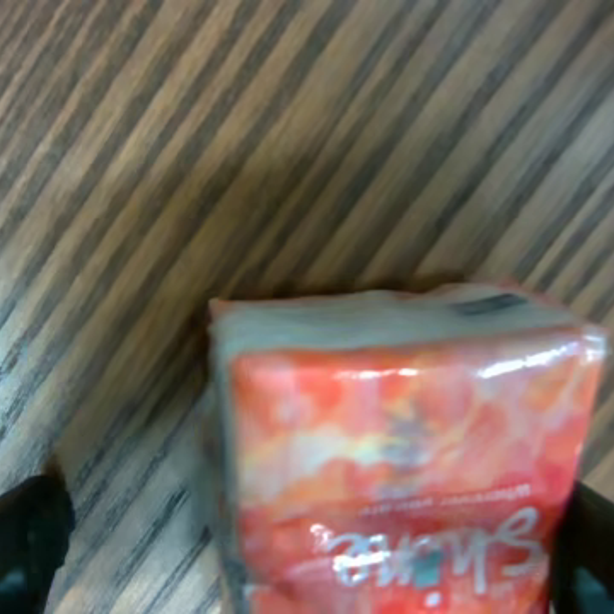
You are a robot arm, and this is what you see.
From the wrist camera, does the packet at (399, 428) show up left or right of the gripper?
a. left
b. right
b.

